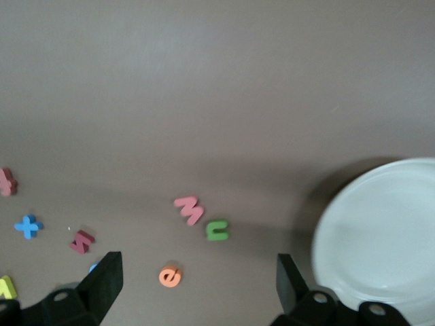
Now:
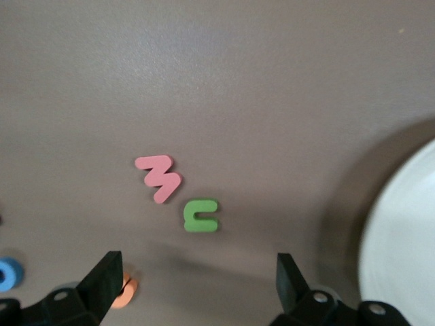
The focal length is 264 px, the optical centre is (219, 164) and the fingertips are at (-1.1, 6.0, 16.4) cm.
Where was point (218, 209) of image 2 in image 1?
[228, 226]
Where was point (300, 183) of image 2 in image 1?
[278, 205]
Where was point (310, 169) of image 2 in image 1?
[284, 196]
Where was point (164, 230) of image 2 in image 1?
[194, 240]
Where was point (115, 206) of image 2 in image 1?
[163, 229]
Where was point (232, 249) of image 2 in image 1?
[239, 249]
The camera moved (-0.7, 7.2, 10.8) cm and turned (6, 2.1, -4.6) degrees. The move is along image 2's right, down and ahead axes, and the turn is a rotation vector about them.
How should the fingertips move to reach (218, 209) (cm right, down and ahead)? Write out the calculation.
In image 1: (228, 226)
Lens distortion: small
Corrected for the turn = (228, 226) rotated by (-6, -2.1, 4.6) degrees = (212, 256)
Parallax in y = 256 - 209 = 47 px
Pixels from centre = 256 - 164 = 92 px
Depth = (focal length × move down - pixels from centre × move ahead) / parallax = (264 × 7.2 - 92 × 10.8) / 47 = (1900.8 - 993.6) / 47 = 907.2 / 47 = 19.3 cm
Right of the camera = (x - centre x) × depth / focal length = (218 - 219) × 19.3 / 264 = -0.1 cm
Down from the camera = (y - centre y) × depth / focal length = (209 - 164) × 19.3 / 264 = 3.3 cm
From the fingertips = (right, down, depth) - fingertips = (-0.1, 3.3, 19.3) - (-1.1, 6.0, 16.4) = (1.0, -2.7, 2.9) cm
Between the fingers? no
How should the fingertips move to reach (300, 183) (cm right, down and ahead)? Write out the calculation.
In image 1: (278, 205)
Lens distortion: small
Corrected for the turn = (278, 205) rotated by (-6, -2.1, 4.6) degrees = (265, 238)
Parallax in y = 238 - 183 = 55 px
Pixels from centre = 238 - 164 = 74 px
Depth = (focal length × move down - pixels from centre × move ahead) / parallax = (264 × 7.2 - 74 × 10.8) / 55 = (1900.8 - 799.2) / 55 = 1101.6 / 55 = 20.0 cm
Right of the camera = (x - centre x) × depth / focal length = (300 - 219) × 20.0 / 264 = 6.1 cm
Down from the camera = (y - centre y) × depth / focal length = (183 - 164) × 20.0 / 264 = 1.4 cm
From the fingertips = (right, down, depth) - fingertips = (6.1, 1.4, 20.0) - (-1.1, 6.0, 16.4) = (7.2, -4.6, 3.6) cm
Between the fingers? no
